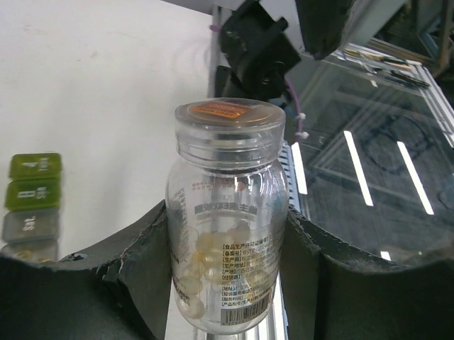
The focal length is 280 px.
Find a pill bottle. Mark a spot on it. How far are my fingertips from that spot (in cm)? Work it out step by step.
Where the fingertips would meet: at (227, 206), depth ≈ 14.9 cm
Pill bottle: at (228, 189), depth ≈ 9.2 cm
Ahead = object depth - fingertip depth = 9.2 - 14.9 = -5.7 cm
Right of the fingertips ≈ 0.0 cm
Down from the fingertips ≈ -1.3 cm
Distance = sqrt(ahead^2 + right^2 + down^2) = sqrt((-5.7)^2 + 0.0^2 + (-1.3)^2) = 5.8 cm
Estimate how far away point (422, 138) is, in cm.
52.9
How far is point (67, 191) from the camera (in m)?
0.277
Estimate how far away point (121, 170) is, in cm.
30.7
